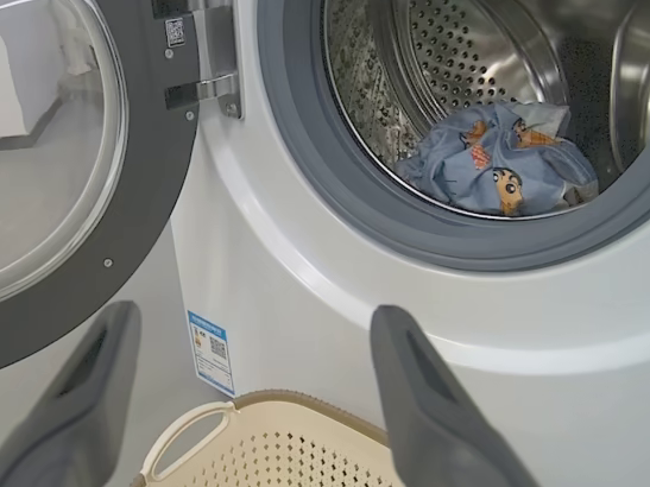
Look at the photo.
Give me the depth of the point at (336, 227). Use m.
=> About 0.514 meters.
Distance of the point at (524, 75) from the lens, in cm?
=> About 69.5 centimeters.
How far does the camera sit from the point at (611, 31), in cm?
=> About 64.6 centimeters.
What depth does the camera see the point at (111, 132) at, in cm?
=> About 42.8 centimeters.
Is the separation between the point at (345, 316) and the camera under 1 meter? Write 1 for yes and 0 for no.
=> 1
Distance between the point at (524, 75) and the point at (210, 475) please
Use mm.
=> About 547 millimeters.
